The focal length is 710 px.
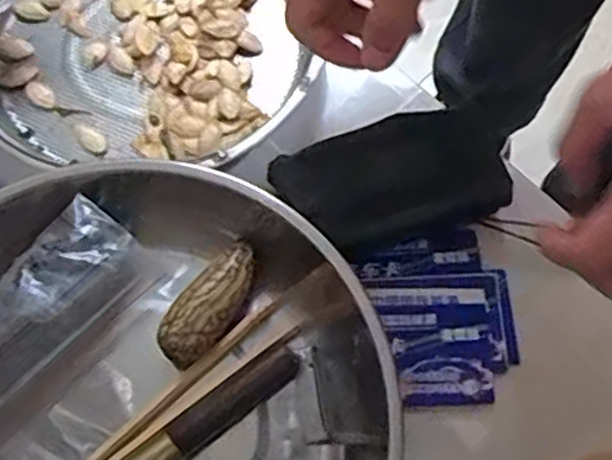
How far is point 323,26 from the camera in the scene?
0.360 metres

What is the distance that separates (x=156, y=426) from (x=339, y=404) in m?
0.092

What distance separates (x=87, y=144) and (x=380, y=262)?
0.608 ft

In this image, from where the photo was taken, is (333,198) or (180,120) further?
(180,120)

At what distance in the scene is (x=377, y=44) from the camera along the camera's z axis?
1.104 ft

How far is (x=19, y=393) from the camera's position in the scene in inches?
13.72

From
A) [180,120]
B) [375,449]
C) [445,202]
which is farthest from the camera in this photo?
[180,120]

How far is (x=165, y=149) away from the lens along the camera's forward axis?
1.361 feet

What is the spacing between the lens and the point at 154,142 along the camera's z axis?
41.6 cm

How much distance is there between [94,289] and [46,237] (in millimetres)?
37

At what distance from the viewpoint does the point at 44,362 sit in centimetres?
35.2

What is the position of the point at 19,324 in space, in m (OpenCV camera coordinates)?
(-0.138, 0.045, 0.348)

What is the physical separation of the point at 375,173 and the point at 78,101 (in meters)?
0.187

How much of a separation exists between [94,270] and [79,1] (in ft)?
0.658

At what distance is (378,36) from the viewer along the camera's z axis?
1.083 ft

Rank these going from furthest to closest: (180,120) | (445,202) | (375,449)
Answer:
(180,120), (445,202), (375,449)

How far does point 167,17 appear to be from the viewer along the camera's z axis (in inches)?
17.77

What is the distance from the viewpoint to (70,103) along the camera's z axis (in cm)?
43.2

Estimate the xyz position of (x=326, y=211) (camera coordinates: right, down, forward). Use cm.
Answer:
(1.1, -1.0, 37.6)

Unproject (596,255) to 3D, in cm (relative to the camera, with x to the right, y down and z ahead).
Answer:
(12.6, 1.1, 30.4)

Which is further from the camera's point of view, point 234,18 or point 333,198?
point 234,18

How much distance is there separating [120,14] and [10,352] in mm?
226
